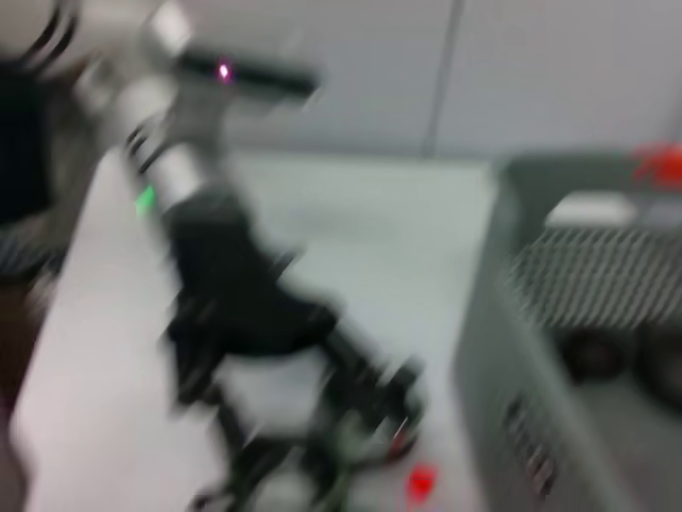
Prompt: Estimate depth: pixel (108, 345). [m] Leave out the unit.
Response: 0.495

Prompt: How far off is pixel (347, 300) from whoever took this picture? [m] Leave out the unit.
Response: 0.557

Prompt: Give me the depth of pixel (438, 379). [m] Leave out the unit.
Response: 0.496

Prompt: camera to pixel (597, 234) distance pls
[m] Leave out the unit.
Response: 0.495

Prompt: Of pixel (473, 463) and pixel (331, 251), which sits deeper in the scene?
Response: pixel (331, 251)

Prompt: Depth reading at pixel (466, 93)? [m] Leave out the unit.
Response: 0.783

Prompt: Pixel (473, 463) and pixel (466, 93): distance? [m] Leave out the unit.
Response: 0.486

